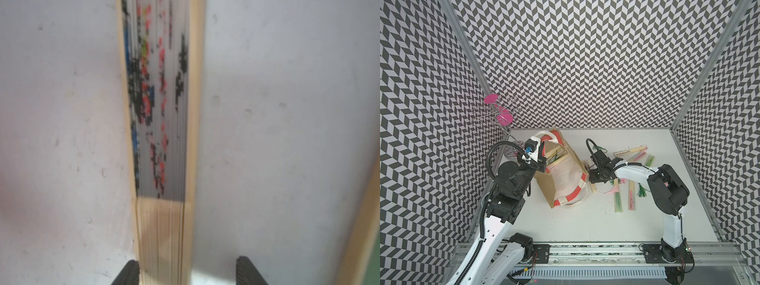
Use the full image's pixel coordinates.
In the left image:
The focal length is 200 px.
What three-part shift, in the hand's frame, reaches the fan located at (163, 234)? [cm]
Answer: 0.2 cm to the left, 1.0 cm up, 1.0 cm forward
